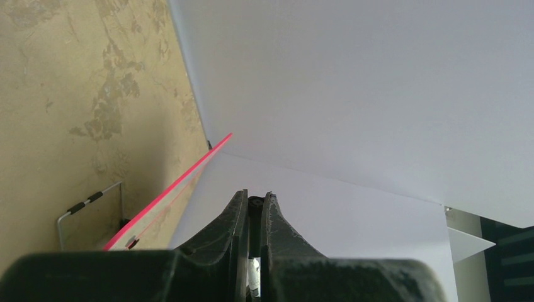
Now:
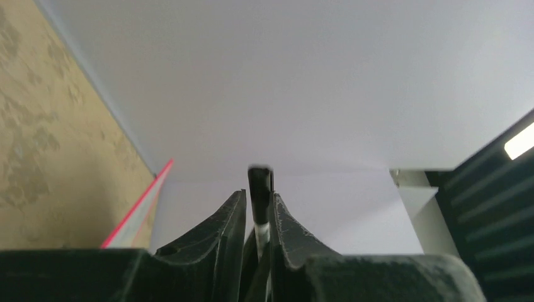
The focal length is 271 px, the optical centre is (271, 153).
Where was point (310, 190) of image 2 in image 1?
[353, 201]
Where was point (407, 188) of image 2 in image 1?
[458, 231]
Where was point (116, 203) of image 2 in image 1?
[171, 159]
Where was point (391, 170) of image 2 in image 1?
[445, 207]
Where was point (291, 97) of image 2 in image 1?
[365, 103]
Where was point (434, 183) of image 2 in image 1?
[487, 234]
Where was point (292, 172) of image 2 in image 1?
[340, 178]
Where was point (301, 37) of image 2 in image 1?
[397, 43]
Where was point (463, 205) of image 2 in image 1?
[517, 269]
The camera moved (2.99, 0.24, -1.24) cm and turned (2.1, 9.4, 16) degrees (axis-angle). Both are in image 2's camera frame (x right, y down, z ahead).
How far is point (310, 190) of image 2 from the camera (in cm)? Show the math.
In image 1: (353, 201)
Lens distortion: small
With the camera's turn undone = (353, 201) rotated by (-2.1, -9.4, -16) degrees = (318, 191)
Shift in x = 318 - 310 = 8 px, too small to triangulate
Depth by eye ~ 104.2 cm
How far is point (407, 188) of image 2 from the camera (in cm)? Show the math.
In image 1: (458, 231)
Lens distortion: small
With the camera's turn undone = (458, 231) rotated by (-2.1, -9.4, -16) degrees = (414, 190)
Shift in x = 414 - 407 = 7 px, too small to triangulate
Depth by eye ~ 119.4 cm
